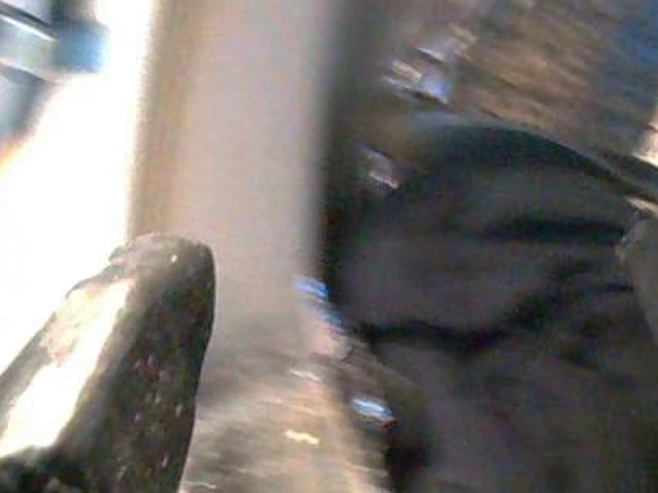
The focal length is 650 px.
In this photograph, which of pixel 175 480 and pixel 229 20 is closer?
pixel 175 480

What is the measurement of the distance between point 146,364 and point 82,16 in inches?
6.90

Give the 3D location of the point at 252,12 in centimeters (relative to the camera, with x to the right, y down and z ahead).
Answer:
(-2.4, -7.4, 21.1)

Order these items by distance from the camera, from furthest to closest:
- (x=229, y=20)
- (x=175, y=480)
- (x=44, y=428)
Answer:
(x=229, y=20) → (x=175, y=480) → (x=44, y=428)

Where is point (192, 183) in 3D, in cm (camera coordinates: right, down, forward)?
(-4.5, -2.1, 22.2)

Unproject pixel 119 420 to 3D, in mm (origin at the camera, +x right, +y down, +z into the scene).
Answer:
(-20, 17, 63)

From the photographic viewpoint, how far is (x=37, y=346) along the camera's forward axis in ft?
0.219

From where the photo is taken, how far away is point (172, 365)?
3.06 inches

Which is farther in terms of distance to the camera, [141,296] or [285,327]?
[285,327]

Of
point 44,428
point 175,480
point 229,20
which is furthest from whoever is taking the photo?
point 229,20

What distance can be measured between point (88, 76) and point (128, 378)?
6.99 inches

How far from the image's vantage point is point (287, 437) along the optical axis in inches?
7.71

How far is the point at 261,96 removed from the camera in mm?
223

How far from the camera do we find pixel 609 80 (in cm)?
51.2

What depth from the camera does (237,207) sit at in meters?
0.229

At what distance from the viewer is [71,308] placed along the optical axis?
0.233 ft

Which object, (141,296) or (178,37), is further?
(178,37)

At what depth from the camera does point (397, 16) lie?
9.69 inches

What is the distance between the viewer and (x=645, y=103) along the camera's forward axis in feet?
1.727

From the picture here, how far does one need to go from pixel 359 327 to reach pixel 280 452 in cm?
6.7

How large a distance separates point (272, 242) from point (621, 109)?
1.337 feet

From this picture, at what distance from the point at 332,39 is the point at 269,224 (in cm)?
6.9
